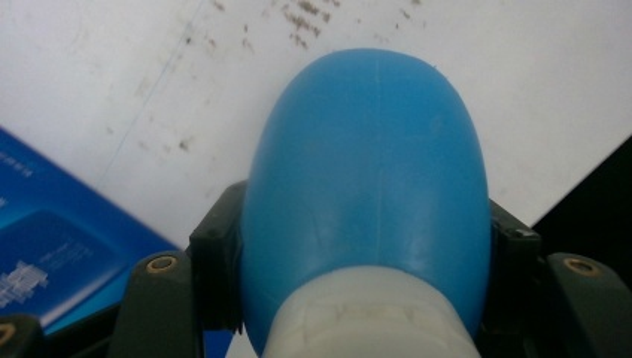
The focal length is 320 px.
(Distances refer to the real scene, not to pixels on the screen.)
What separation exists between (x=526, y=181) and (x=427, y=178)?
223 mm

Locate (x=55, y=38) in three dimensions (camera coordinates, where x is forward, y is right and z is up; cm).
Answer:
(23.1, -18.8, 10.2)

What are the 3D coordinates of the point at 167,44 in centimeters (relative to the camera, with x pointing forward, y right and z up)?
(22.9, -10.6, 9.7)

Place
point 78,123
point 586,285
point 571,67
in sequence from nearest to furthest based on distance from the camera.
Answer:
point 586,285 < point 571,67 < point 78,123

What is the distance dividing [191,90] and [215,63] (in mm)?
27

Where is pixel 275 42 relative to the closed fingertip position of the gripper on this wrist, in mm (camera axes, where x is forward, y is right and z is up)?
(113, -39, 104)

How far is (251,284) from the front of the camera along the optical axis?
0.075 m

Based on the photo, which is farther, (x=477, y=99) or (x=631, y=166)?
(x=631, y=166)

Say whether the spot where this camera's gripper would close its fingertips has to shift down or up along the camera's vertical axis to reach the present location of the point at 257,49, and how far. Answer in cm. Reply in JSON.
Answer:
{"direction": "up", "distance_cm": 9.9}

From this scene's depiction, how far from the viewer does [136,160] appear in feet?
0.836

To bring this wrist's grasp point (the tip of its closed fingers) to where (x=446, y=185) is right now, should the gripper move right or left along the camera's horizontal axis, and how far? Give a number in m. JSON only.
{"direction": "right", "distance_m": 0.020}

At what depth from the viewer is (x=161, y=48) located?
230mm

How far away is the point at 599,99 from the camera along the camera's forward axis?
0.229 metres

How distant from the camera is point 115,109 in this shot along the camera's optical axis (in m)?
0.244

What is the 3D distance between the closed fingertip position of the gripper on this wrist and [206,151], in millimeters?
169

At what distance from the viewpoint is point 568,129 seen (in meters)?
0.236

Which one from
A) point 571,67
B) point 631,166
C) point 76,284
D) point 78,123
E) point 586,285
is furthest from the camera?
point 631,166

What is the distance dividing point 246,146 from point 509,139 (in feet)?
0.647

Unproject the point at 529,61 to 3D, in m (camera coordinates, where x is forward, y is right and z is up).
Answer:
(0.224, 0.149, 0.082)

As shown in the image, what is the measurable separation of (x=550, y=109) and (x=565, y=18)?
0.060m

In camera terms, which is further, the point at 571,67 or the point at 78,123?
the point at 78,123

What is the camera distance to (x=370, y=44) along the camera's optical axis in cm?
22.4

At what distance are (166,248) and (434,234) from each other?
24.9 cm

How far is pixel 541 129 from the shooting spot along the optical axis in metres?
0.236

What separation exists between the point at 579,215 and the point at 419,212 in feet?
1.329

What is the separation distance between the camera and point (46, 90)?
0.793ft

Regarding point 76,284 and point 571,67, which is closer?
point 76,284
